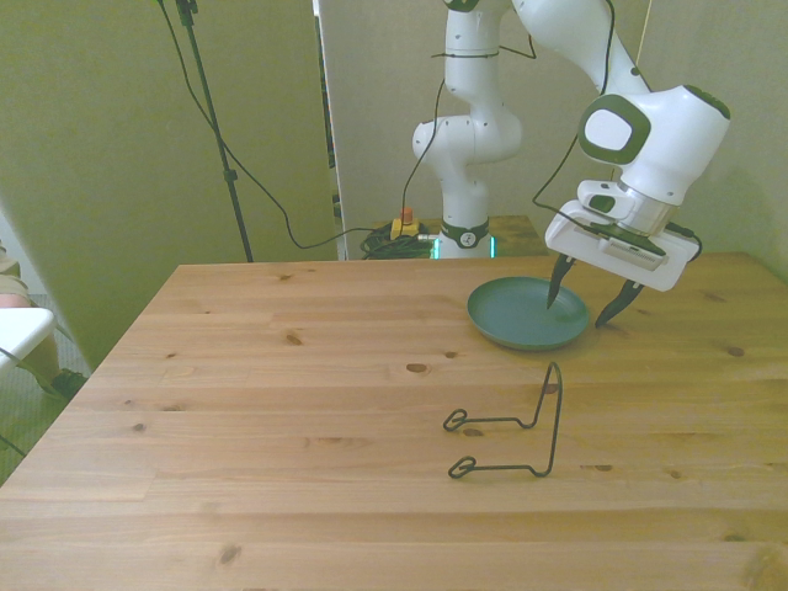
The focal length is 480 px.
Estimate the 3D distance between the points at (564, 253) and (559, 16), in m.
0.34
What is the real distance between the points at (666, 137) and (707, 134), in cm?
4.3
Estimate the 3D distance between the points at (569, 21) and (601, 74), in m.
0.10
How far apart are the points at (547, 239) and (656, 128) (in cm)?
19.6
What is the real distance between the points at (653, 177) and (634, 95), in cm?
11.6
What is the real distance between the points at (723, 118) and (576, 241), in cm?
22.4
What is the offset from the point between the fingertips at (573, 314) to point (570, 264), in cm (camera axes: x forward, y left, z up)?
-5.0, 2.2, 7.8
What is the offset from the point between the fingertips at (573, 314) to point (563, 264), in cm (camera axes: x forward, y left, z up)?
-4.7, 3.2, 7.9
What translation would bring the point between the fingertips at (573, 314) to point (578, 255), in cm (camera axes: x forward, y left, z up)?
-6.5, 1.7, 9.0
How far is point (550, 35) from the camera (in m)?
0.73
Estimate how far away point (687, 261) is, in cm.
67.5
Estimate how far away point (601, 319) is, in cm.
76.0
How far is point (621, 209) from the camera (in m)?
0.65
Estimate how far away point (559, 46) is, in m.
0.74
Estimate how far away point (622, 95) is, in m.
0.64
